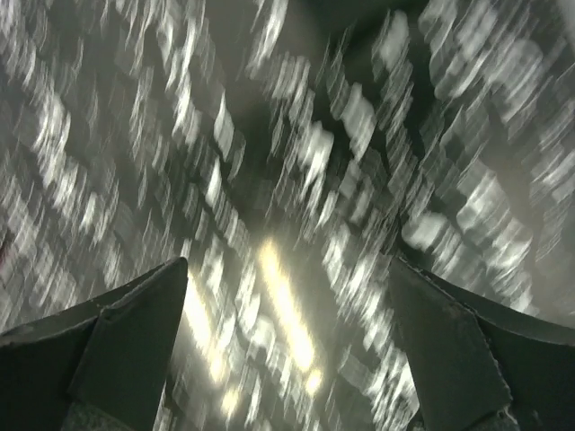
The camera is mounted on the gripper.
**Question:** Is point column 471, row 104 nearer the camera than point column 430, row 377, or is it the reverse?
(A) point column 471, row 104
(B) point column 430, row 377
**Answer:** B

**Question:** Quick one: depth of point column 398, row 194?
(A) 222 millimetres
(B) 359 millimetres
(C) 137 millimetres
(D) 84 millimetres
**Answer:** B

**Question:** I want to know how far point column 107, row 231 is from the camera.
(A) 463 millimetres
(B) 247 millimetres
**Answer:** A

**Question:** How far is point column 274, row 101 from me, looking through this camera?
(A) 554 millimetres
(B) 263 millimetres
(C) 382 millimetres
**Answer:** C

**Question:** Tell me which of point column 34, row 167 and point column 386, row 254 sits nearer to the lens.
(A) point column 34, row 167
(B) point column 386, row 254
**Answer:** B

